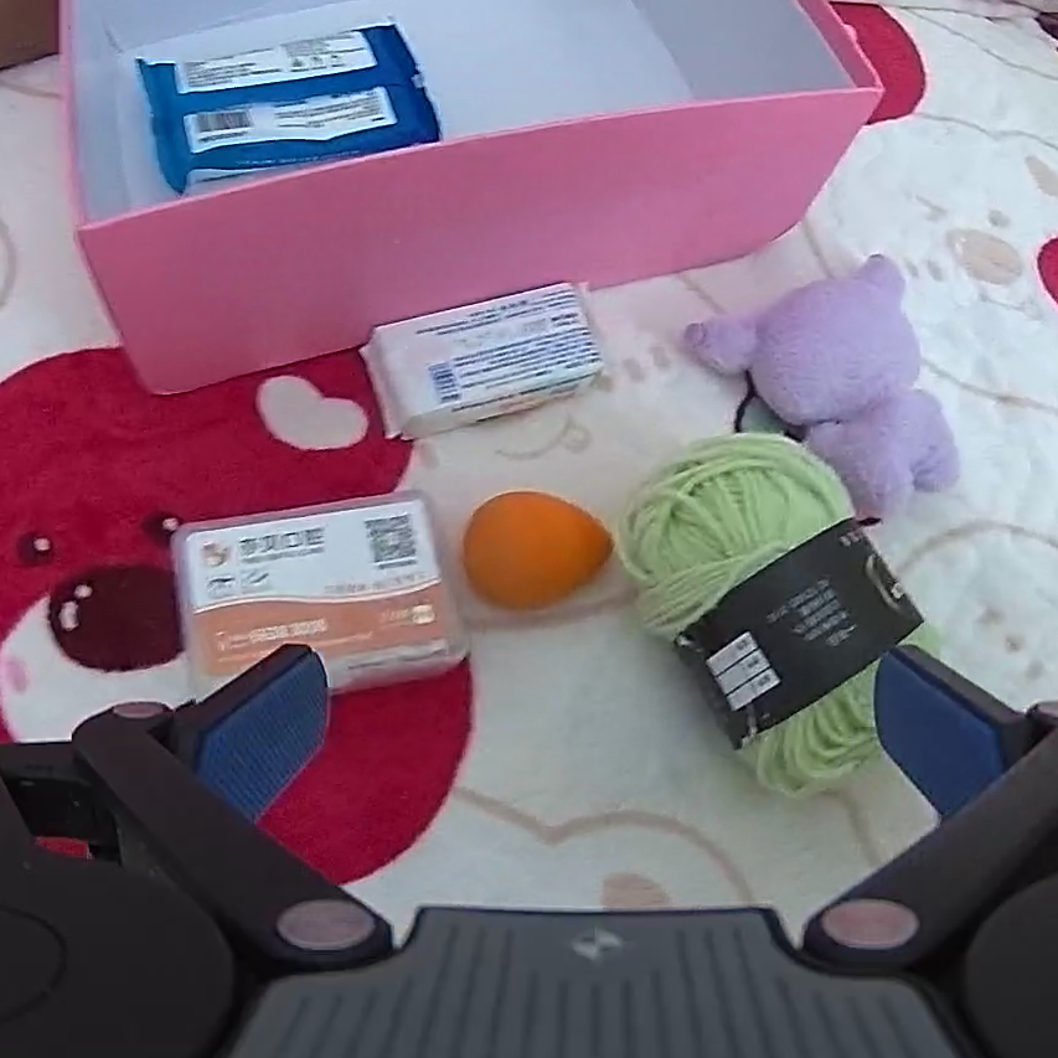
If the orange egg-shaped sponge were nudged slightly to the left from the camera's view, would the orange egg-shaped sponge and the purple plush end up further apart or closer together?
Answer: Further apart
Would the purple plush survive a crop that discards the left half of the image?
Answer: Yes
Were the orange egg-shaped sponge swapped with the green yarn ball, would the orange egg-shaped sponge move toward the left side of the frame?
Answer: No
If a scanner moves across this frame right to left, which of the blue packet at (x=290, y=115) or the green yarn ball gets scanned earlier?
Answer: The green yarn ball
